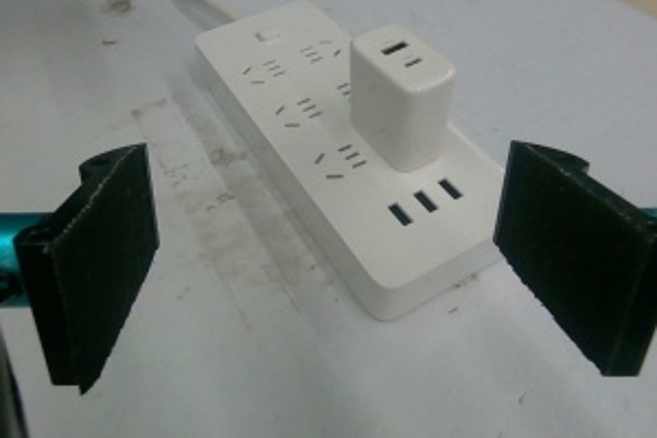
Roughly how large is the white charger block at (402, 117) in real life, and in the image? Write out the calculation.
Real size: about 6.3 cm
Opposite edges: (402, 29), (402, 171)
Size in the image = 171 - 29 = 142 px
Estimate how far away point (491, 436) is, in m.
0.176
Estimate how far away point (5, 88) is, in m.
0.335
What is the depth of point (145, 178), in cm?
11.2
